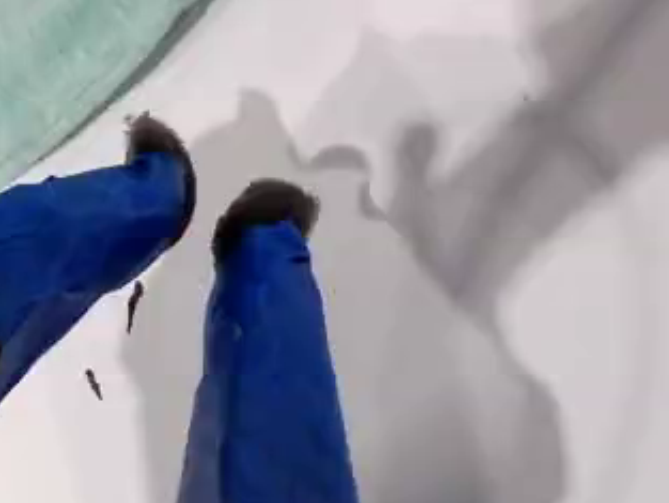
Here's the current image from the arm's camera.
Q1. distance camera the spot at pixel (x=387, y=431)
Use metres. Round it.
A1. I'd say 0.20 m.

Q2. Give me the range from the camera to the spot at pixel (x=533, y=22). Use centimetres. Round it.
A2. I'd say 18 cm.

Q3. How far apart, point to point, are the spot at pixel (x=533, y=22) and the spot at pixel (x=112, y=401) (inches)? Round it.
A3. They're about 5 in apart.

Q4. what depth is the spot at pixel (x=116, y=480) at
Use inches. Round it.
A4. Around 9 in.

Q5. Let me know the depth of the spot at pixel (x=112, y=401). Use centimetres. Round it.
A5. It's about 23 cm away.

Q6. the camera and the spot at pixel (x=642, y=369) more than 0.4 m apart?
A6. no

